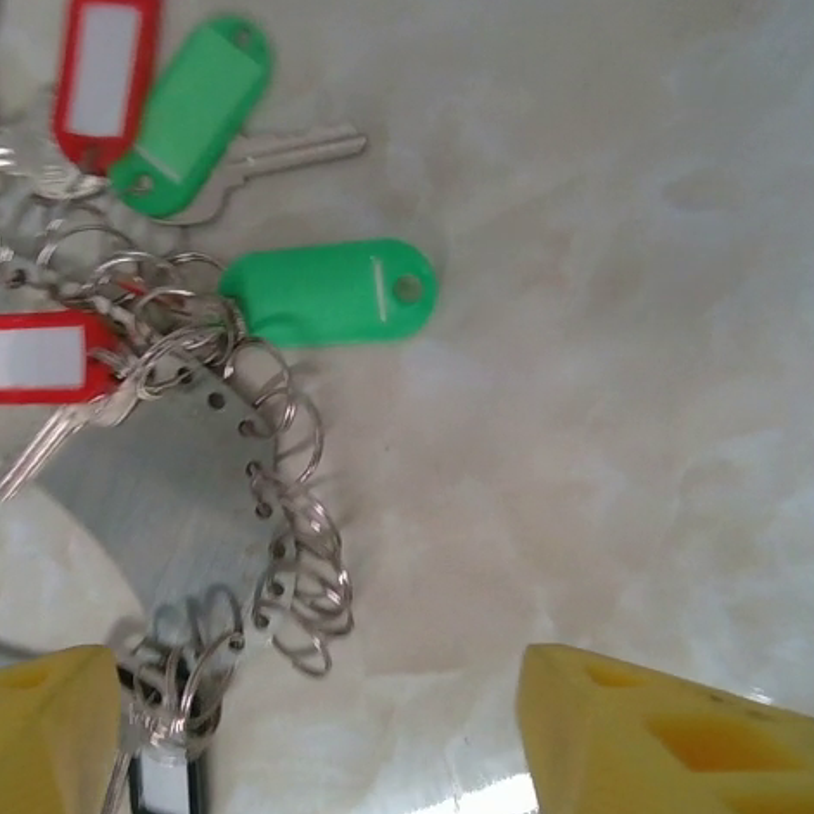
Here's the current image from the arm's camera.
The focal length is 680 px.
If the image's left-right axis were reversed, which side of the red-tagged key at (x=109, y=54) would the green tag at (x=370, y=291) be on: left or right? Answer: left
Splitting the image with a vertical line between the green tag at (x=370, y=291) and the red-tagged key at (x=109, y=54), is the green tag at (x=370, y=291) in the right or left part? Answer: right
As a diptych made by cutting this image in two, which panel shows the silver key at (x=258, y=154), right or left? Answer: left
